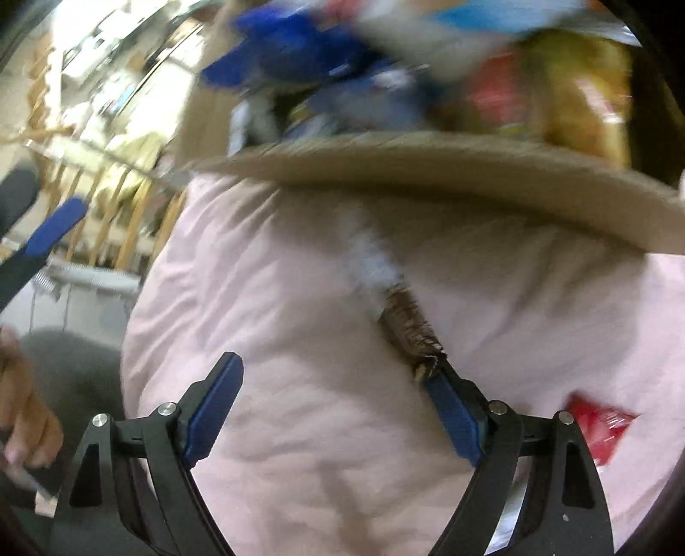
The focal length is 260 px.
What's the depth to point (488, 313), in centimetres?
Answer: 9.4 centimetres
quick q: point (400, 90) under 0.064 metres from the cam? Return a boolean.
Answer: false
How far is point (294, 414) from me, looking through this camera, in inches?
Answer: 5.0 inches
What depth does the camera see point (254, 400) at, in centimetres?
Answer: 14.5 centimetres
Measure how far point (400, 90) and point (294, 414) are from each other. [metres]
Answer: 0.166 metres
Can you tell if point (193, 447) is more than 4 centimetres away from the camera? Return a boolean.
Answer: true
